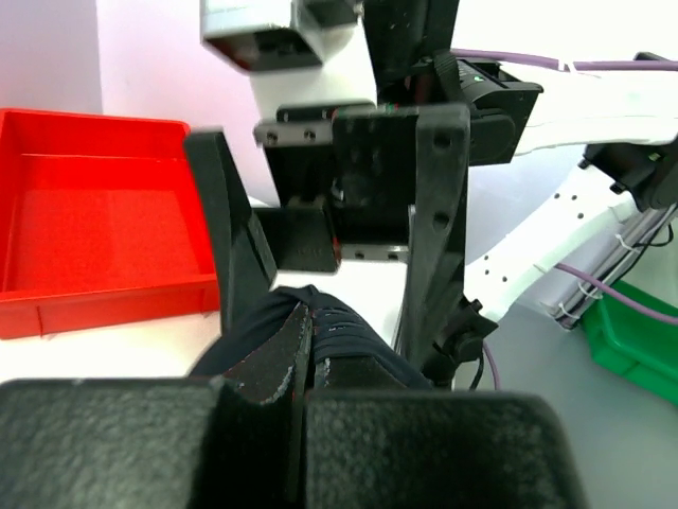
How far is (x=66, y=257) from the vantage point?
0.56m

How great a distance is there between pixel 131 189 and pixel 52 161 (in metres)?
0.14

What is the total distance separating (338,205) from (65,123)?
684 mm

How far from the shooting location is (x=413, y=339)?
0.584 feet

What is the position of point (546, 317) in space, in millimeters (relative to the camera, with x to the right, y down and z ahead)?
(392, 113, 773)

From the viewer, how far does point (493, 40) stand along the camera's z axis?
58.8 centimetres

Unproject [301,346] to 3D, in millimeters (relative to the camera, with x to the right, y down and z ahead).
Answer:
(-8, 21, 98)

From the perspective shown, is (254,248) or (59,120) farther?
(59,120)

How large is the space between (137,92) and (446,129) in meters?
0.82

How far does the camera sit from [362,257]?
0.25 meters

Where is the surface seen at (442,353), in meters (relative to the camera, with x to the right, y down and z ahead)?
(0.130, 0.119, 0.512)

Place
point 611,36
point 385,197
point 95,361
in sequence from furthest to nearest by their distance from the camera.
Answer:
point 611,36
point 95,361
point 385,197

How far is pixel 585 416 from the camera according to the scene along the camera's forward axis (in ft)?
2.00

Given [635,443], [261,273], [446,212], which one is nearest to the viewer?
[446,212]

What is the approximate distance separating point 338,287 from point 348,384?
1.973 ft

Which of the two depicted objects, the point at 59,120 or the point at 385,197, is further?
the point at 59,120

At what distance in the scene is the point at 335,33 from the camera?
0.17m

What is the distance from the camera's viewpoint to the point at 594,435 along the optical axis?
23.01 inches

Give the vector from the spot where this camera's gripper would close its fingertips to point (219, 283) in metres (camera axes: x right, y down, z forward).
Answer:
(-0.052, -0.005, 0.056)

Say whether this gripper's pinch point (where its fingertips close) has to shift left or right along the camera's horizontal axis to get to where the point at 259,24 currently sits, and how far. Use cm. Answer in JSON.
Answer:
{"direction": "left", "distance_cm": 2.2}

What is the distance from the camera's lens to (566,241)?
43.4 cm

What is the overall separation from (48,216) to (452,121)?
650 mm

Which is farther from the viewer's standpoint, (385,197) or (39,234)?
(39,234)

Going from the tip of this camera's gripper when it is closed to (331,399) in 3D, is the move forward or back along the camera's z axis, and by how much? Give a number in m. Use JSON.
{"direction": "back", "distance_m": 0.116}

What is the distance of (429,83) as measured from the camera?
24.5 centimetres

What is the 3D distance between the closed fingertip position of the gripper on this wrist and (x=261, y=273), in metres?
0.09

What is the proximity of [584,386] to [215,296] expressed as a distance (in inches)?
23.07
